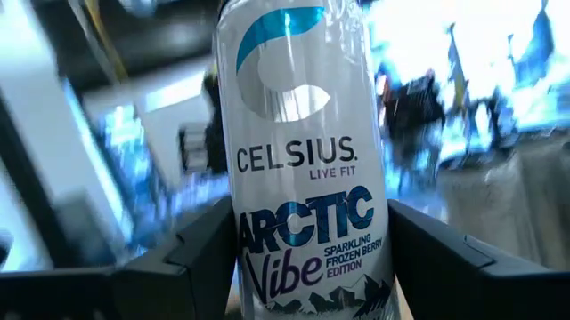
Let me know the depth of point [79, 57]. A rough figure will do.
10 ft.
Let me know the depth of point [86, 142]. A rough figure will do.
10 ft.
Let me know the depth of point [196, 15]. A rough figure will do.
11 ft.
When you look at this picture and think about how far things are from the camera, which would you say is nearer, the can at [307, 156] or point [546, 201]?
The can at [307, 156].
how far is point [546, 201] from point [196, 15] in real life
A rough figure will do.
12 ft.
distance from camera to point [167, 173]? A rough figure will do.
10 ft.
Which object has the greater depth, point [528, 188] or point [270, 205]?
Point [528, 188].
